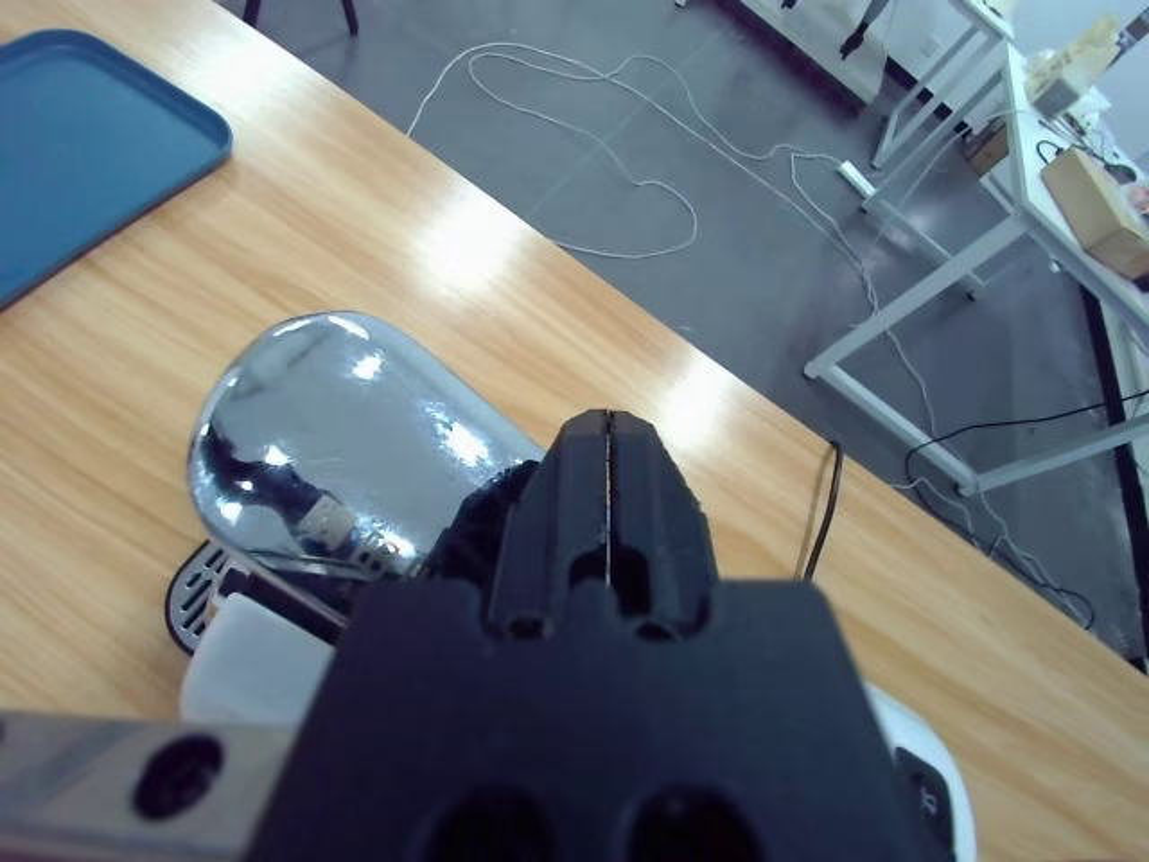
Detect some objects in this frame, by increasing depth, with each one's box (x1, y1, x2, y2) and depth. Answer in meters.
- blue tray: [0, 31, 232, 307]; 0.350 m
- cardboard box: [1041, 147, 1149, 278]; 1.135 m
- white metal desk: [804, 45, 1149, 494]; 1.151 m
- white metal desk: [873, 0, 1014, 169]; 2.159 m
- cardboard box: [966, 122, 1009, 176]; 3.296 m

